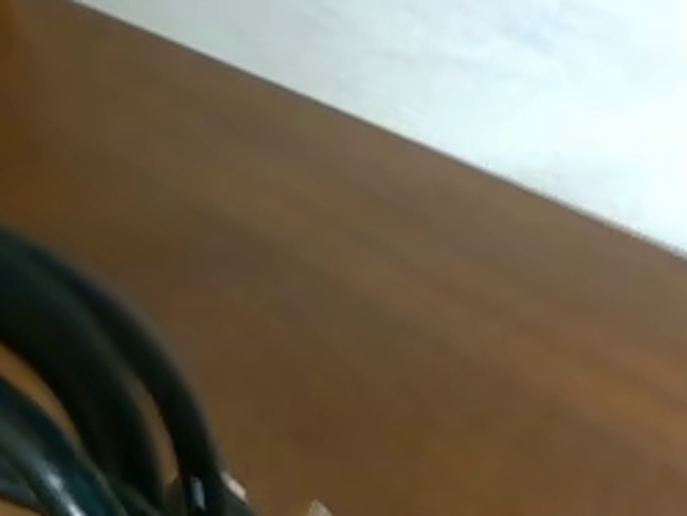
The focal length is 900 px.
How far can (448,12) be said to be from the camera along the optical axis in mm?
630

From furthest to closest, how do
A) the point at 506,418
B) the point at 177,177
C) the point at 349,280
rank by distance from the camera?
the point at 177,177, the point at 349,280, the point at 506,418

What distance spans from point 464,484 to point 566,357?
0.364ft

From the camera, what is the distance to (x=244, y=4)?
0.772 m

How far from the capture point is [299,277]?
2.030 feet

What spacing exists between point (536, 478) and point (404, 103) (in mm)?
323

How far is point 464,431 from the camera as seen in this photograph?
521 millimetres

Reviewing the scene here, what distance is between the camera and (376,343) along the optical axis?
571mm

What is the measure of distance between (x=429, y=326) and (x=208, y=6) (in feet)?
1.295

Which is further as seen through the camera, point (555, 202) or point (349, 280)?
point (555, 202)

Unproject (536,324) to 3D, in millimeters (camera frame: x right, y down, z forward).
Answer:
(116, 41, 578)

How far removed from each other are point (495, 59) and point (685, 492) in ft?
0.977

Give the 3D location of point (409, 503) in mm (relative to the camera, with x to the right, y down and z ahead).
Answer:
(34, 132, 487)

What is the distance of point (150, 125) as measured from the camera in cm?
76.5

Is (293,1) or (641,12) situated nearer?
(641,12)

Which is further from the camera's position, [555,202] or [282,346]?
[555,202]

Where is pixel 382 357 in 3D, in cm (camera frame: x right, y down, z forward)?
(2.2, 6.2, 56.4)

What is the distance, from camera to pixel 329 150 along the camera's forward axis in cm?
72.2

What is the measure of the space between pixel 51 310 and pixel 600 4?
51.9cm

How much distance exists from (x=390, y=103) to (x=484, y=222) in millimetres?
132

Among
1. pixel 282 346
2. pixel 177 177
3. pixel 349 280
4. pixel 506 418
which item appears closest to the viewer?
pixel 506 418

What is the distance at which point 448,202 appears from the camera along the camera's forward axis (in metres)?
0.667

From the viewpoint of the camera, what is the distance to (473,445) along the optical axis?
1.684 ft
